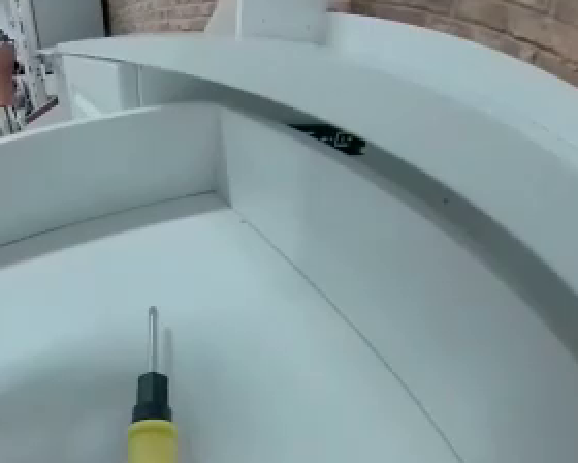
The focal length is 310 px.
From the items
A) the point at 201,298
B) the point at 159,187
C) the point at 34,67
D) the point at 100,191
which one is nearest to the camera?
the point at 201,298

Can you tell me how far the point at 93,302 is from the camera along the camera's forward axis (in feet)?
0.512

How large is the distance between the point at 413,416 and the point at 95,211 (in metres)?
0.257

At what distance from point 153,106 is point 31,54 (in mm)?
2663

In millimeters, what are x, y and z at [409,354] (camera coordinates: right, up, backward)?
(63, -56, -155)

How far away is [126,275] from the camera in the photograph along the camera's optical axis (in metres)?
0.181

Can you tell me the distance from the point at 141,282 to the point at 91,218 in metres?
0.089

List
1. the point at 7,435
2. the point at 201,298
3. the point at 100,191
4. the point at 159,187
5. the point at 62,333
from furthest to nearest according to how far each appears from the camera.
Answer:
the point at 159,187 > the point at 100,191 > the point at 201,298 > the point at 62,333 > the point at 7,435

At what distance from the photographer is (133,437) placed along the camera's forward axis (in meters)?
0.088

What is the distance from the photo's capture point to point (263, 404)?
0.136 m

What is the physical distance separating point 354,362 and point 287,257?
0.283 ft

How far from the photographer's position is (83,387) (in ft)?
0.368

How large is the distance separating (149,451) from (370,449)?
0.104m

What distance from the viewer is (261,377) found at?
0.148 m

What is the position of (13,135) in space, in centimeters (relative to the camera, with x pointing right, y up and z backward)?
(-17.5, 8.2, -16.5)

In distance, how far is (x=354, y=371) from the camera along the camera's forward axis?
16.6cm

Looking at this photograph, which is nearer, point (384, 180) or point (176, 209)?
point (384, 180)

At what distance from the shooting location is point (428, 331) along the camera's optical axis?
0.147 metres

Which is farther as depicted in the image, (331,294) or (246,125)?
(246,125)

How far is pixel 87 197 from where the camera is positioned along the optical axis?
21.3cm

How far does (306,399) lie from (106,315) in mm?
120

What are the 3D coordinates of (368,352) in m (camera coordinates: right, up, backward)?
(0.048, -0.065, -0.178)

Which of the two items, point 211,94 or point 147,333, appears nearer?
point 147,333
